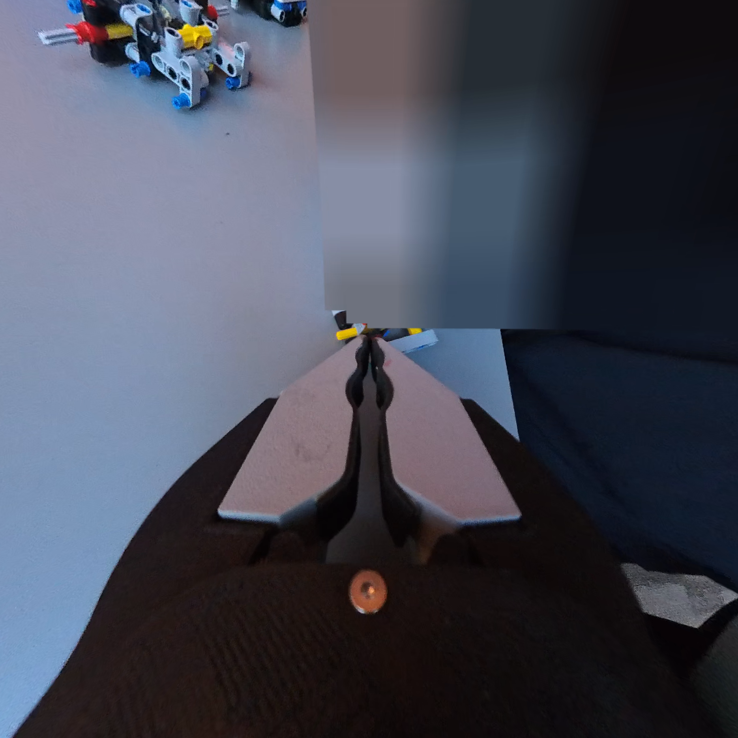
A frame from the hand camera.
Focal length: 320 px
the surface at (23, 257)/the surface at (523, 648) closer to camera: the surface at (523, 648)
the surface at (140, 298) / the surface at (147, 220) distance: 4.4 centimeters
depth at the surface at (140, 298): 14.1 centimeters
estimated depth of the surface at (370, 352): 13.7 centimeters
lens-to-surface at (477, 449) distance: 7.9 centimeters
depth at the surface at (565, 600): 5.2 centimeters
the surface at (147, 220) depth from viewpoint: 15.6 centimeters
